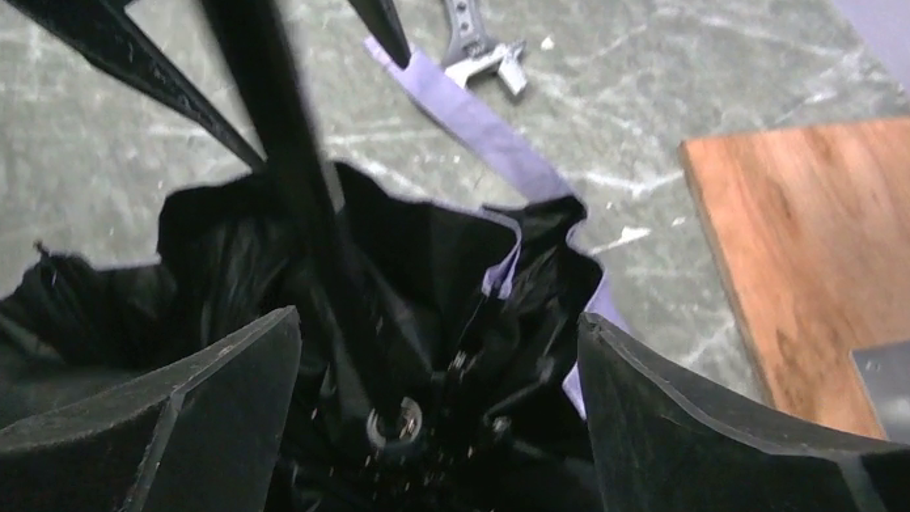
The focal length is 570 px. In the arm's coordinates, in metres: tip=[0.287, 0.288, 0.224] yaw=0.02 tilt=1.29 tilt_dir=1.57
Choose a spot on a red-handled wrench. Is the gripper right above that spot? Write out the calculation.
Red-handled wrench: at (475, 54)
Spot straight below the gripper: (428, 393)
Offset right in the picture ≈ 0.034 m
Offset up in the picture ≈ 0.279 m
Picture right, in the arm's axes = (cos(yaw), sin(yaw)) = (cos(0.02), sin(0.02)) = (1.000, 0.020)
Picture up, in the arm's axes = (-sin(yaw), cos(yaw)) = (-0.020, 1.000)
Move = offset right × picture right + offset up × picture up = 0.034 × (1.000, 0.020) + 0.279 × (-0.020, 1.000) = (0.028, 0.280) m
Target = tip + move = (0.287, 0.288) + (0.028, 0.280) = (0.315, 0.568) m
Length of the move = √(0.028² + 0.280²) = 0.281 m
Lined up (within 0.02 m)? 0.281 ≥ 0.02, so no
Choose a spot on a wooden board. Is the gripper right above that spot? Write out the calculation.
Wooden board: at (853, 220)
Spot straight below the gripper: (428, 393)
Offset right in the picture ≈ 0.306 m
Offset up in the picture ≈ 0.145 m
Picture right, in the arm's axes = (cos(yaw), sin(yaw)) = (cos(0.02), sin(0.02)) = (1.000, 0.020)
Picture up, in the arm's axes = (-sin(yaw), cos(yaw)) = (-0.020, 1.000)
Move = offset right × picture right + offset up × picture up = 0.306 × (1.000, 0.020) + 0.145 × (-0.020, 1.000) = (0.303, 0.151) m
Target = tip + move = (0.287, 0.288) + (0.303, 0.151) = (0.590, 0.439) m
Length of the move = √(0.303² + 0.151²) = 0.339 m
Lined up (within 0.02 m)? 0.339 ≥ 0.02, so no
